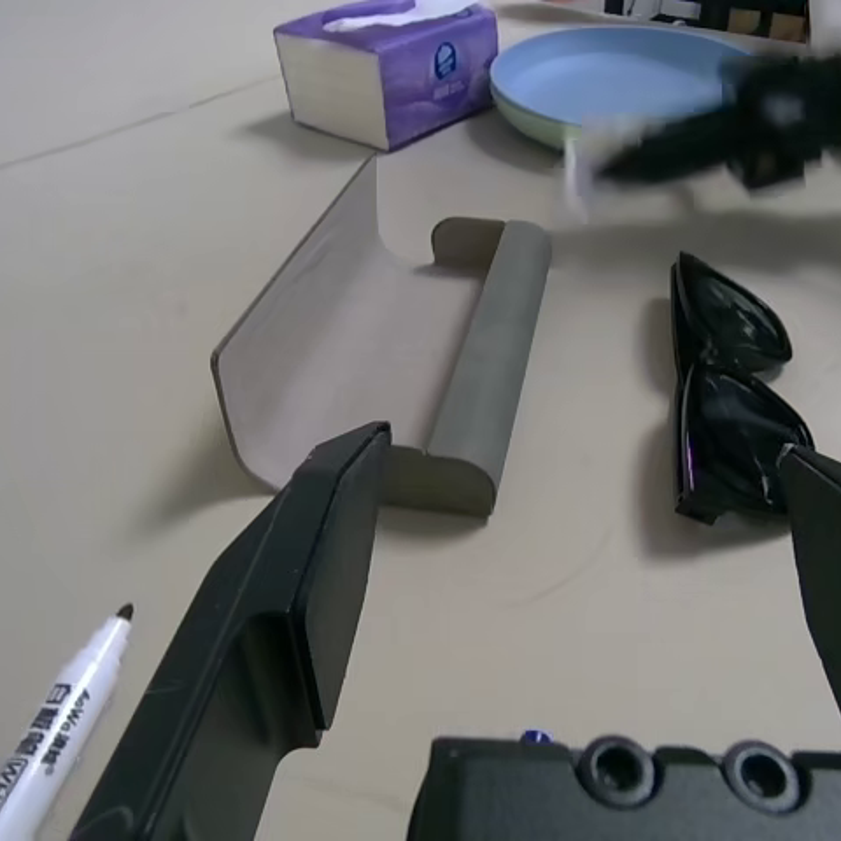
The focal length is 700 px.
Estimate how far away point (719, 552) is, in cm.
22.1
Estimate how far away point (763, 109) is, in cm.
31.2
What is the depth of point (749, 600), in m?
0.209
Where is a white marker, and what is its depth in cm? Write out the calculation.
Location: (55, 736)
Edges: (37, 715), (83, 744)
Apparent size = sqrt((83 - 37)^2 + (744 - 715)^2) = 54 px
True size: about 1.3 cm
Distance from the camera = focal length * true size / apparent size = 700 * 1.3 / 54 = 16.9 cm
